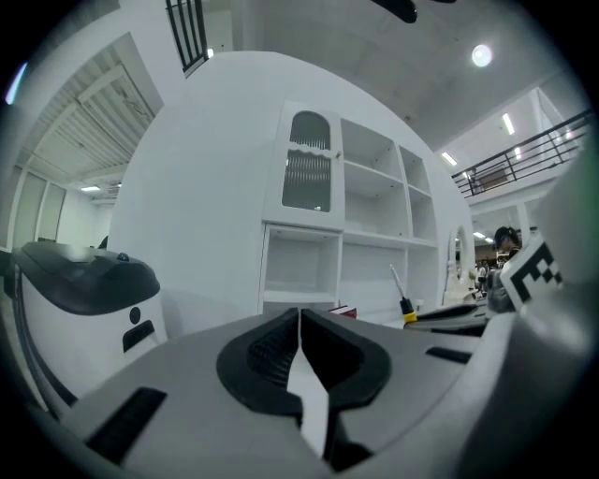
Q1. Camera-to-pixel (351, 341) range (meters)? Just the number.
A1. 0.059

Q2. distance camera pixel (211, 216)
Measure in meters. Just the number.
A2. 0.682

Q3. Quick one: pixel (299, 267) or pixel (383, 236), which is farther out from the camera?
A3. pixel (299, 267)

